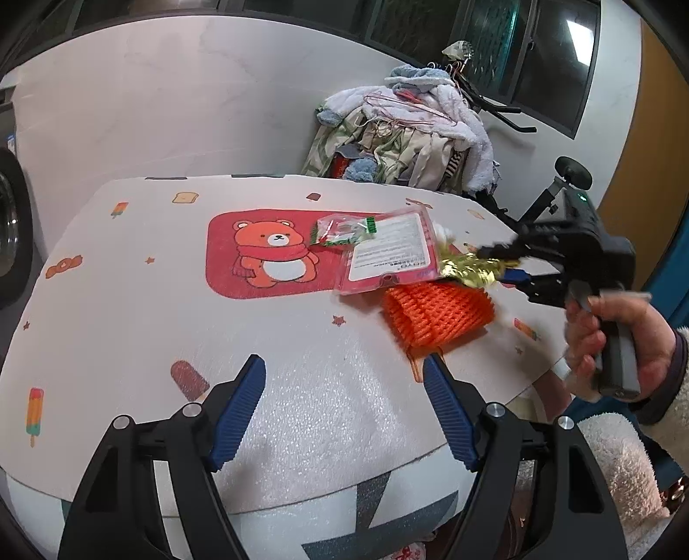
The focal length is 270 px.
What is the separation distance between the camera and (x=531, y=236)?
0.21 meters

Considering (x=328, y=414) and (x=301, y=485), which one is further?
(x=328, y=414)

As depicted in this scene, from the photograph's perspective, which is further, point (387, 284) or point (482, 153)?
point (482, 153)

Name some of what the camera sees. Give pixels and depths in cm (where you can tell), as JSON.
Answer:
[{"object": "packet", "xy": [388, 254], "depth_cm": 29.3}, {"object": "foam net", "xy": [436, 315]}, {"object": "counter", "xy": [127, 302], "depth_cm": 19.2}, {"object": "orange bear", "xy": [275, 254], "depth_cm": 30.1}]

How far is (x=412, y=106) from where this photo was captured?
2.983ft

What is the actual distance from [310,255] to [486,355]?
0.23m

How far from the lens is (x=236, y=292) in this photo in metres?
0.24

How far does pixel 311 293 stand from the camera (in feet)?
0.87

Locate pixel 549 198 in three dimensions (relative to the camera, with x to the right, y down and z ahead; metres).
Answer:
(0.945, -0.380, 0.921)

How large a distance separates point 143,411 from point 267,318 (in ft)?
0.44

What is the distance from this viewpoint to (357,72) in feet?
3.29

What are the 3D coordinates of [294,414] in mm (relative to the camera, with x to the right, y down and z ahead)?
(-35, 94, 169)

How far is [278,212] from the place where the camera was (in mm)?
381

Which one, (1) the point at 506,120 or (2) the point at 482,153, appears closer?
(2) the point at 482,153

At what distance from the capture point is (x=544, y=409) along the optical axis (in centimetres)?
21.1

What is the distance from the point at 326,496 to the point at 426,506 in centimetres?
7.4

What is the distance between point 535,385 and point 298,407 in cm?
26.1

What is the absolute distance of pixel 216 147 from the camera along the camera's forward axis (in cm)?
91.1
